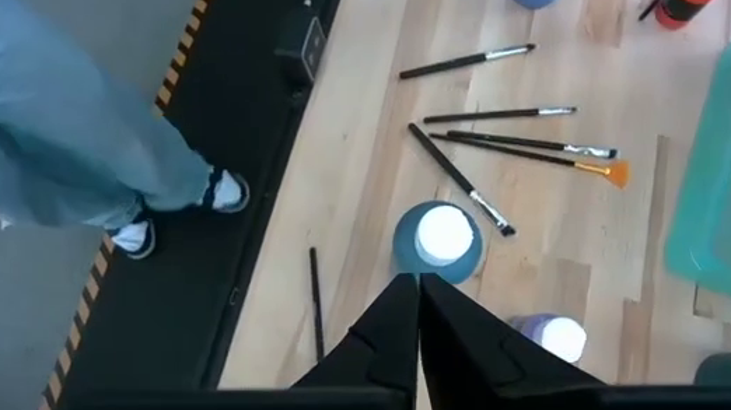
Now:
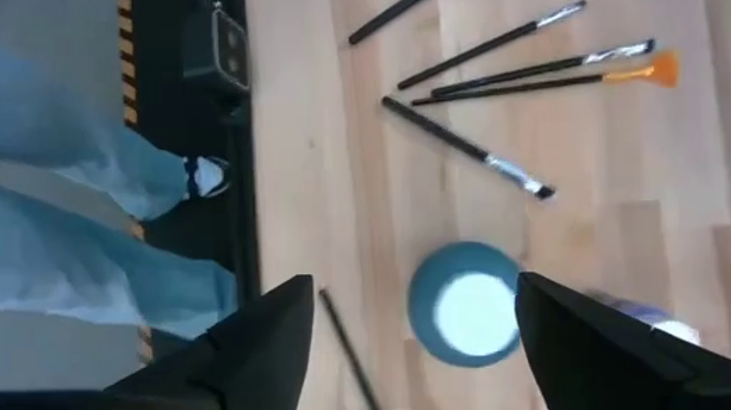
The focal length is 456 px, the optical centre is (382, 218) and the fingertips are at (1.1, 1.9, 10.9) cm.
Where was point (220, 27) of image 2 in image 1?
[313, 29]
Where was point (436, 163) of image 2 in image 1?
[434, 183]
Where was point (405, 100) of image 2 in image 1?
[426, 130]
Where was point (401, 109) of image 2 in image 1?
[420, 136]
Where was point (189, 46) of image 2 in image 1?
[288, 33]
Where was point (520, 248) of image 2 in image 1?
[477, 268]
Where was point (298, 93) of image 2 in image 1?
[349, 98]
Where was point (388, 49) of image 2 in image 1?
[426, 91]
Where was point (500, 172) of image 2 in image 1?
[479, 206]
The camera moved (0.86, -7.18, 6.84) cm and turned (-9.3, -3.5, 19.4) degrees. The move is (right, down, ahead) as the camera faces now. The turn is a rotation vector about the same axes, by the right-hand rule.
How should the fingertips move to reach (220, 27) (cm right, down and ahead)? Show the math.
In image 1: (313, 29)
Lens distortion: small
Corrected for the turn = (313, 29) rotated by (9.3, 3.5, -19.4) degrees = (261, -28)
Disparity in y = -28 - 27 = -55 px
Pixels from centre = -28 - 218 = -246 px
Depth = (focal length * move down - pixels from centre * move ahead) / disparity = (456 * (-7.18) - (-246) * 6.84) / (-55) = (-3274.08 - (-1682.64)) / (-55) = -1591.44 / (-55) = 28.9 cm
Right of the camera: about -10.4 cm
Down from the camera: about -12.2 cm
From the fingertips = (right, down, depth) - fingertips = (-10.4, -12.2, 28.9) - (1.1, 1.9, 10.9) = (-11.5, -14.1, 18.0) cm
Between the fingers? no
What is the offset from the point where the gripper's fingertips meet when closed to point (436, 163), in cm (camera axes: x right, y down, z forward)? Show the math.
In image 1: (434, 183)
Lens distortion: small
Corrected for the turn = (434, 183) rotated by (9.3, 3.5, -19.4) degrees = (436, 87)
Disparity in y = 87 - 163 = -76 px
Pixels from centre = 87 - 218 = -131 px
Depth = (focal length * move down - pixels from centre * move ahead) / disparity = (456 * (-7.18) - (-131) * 6.84) / (-76) = (-3274.08 - (-896.04)) / (-76) = -2378.04 / (-76) = 31.3 cm
Right of the camera = (x - centre x) * depth / focal length = (436 - 382) * 31.3 / 456 = 3.7 cm
Down from the camera = (y - centre y) * depth / focal length = (163 - 218) * 31.3 / 456 = -3.8 cm
From the fingertips = (right, down, depth) - fingertips = (3.7, -3.8, 31.3) - (1.1, 1.9, 10.9) = (2.6, -5.7, 20.4) cm
Between the fingers? no
